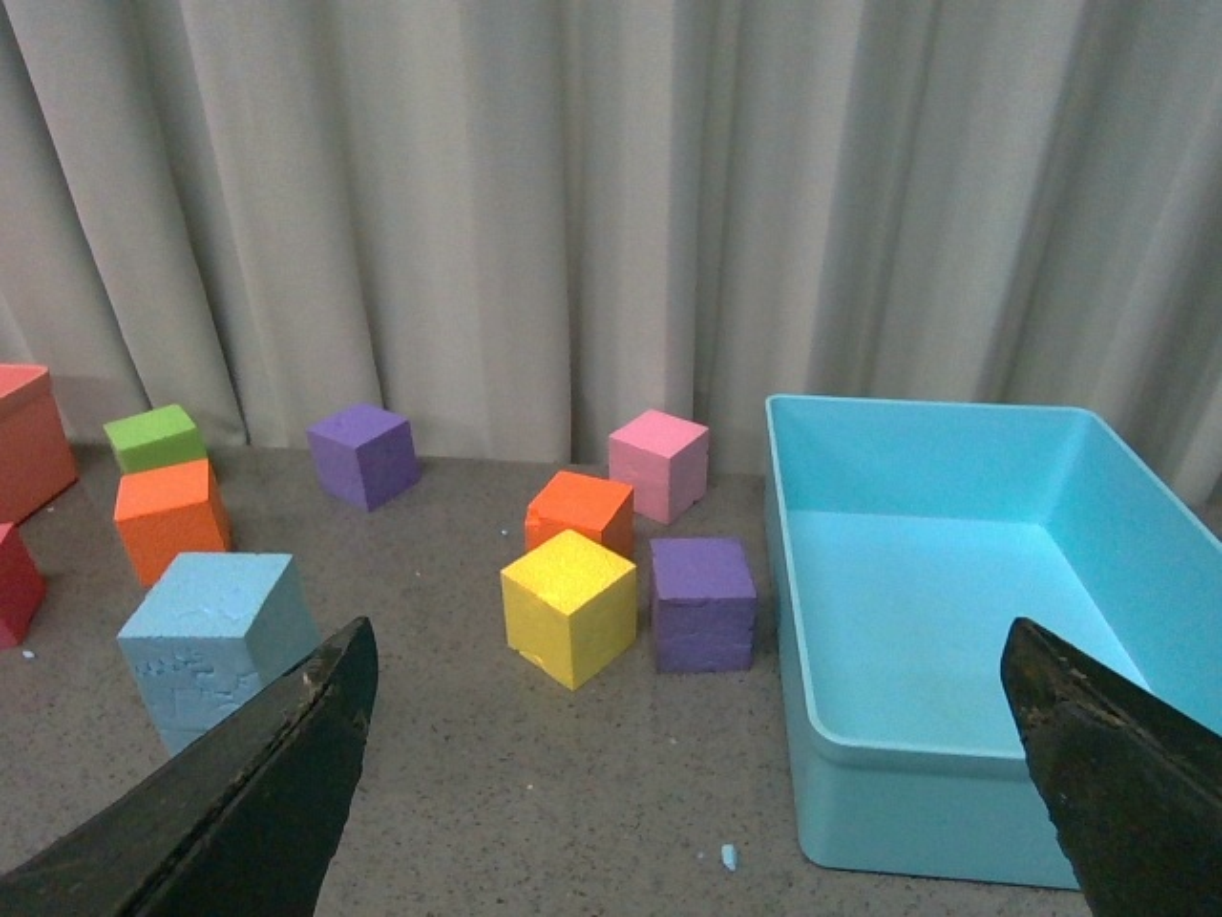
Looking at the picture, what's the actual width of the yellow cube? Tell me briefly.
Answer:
About 0.090 m, judging by the image.
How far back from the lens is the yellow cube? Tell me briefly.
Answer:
0.440 m or so.
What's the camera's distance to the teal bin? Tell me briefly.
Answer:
Approximately 0.607 m.
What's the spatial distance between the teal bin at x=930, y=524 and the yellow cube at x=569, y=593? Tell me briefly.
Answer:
0.327 m or so.
